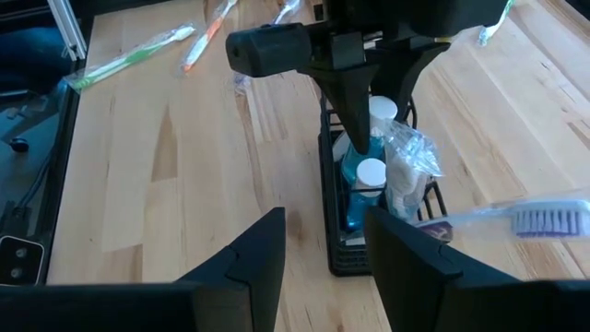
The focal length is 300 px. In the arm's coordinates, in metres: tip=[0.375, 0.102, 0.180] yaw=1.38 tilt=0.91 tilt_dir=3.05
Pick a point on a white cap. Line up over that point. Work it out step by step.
White cap: pixel (382, 105)
Where the gripper would land: (338, 292)
Gap right in the image ≈ 0.039 m
Gap up in the image ≈ 0.103 m
Image right, in the arm's axes = (cos(yaw), sin(yaw)) = (cos(1.38), sin(1.38)) = (0.190, 0.982)
Image up, in the arm's axes = (-sin(yaw), cos(yaw)) = (-0.982, 0.190)
Move = gap right * image right + gap up * image up = 0.039 * (0.190, 0.982) + 0.103 * (-0.982, 0.190) = (-0.094, 0.058) m
Target = tip + move = (0.375, 0.102) + (-0.094, 0.058) = (0.281, 0.160) m
Length of the move = sqrt((-0.094)^2 + 0.058^2) = 0.110 m
Lined up already (within 0.02 m)? 0.110 >= 0.02, so no
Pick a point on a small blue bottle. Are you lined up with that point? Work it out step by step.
Small blue bottle: pixel (370, 176)
Where the gripper would land: (338, 292)
Gap right in the image ≈ 0.028 m
Gap up in the image ≈ 0.062 m
Image right, in the arm's axes = (cos(yaw), sin(yaw)) = (cos(1.38), sin(1.38)) = (0.190, 0.982)
Image up, in the arm's axes = (-sin(yaw), cos(yaw)) = (-0.982, 0.190)
Move = gap right * image right + gap up * image up = 0.028 * (0.190, 0.982) + 0.062 * (-0.982, 0.190) = (-0.056, 0.039) m
Target = tip + move = (0.375, 0.102) + (-0.056, 0.039) = (0.319, 0.141) m
Length of the move = sqrt((-0.056)^2 + 0.039^2) = 0.068 m
Lined up (within 0.02 m)? 0.068 >= 0.02, so no
